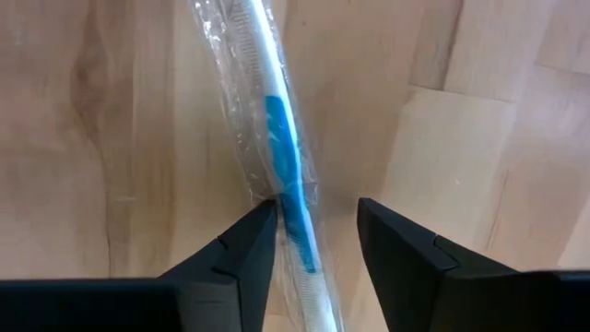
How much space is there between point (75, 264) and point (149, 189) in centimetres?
4.2

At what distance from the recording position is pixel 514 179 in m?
0.11

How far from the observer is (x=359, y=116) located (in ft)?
0.32

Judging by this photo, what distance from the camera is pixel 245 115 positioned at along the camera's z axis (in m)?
0.10

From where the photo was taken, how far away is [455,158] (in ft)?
0.35

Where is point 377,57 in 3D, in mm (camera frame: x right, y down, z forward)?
(26, -33, 93)

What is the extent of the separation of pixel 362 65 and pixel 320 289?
8.5 cm

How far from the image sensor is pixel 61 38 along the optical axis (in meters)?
0.08

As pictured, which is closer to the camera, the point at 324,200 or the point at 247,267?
the point at 247,267

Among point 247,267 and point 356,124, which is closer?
point 247,267

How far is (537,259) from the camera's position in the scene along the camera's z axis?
12.5 cm

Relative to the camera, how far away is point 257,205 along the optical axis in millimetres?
104

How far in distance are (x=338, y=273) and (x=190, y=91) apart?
0.287ft

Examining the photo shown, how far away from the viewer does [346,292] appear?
0.408ft

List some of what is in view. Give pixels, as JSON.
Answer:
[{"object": "clear wrapper", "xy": [280, 158]}]

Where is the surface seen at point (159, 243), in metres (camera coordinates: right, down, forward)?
(-0.048, 0.029, 0.107)

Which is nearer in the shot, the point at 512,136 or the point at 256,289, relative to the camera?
the point at 256,289

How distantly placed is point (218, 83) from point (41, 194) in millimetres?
68
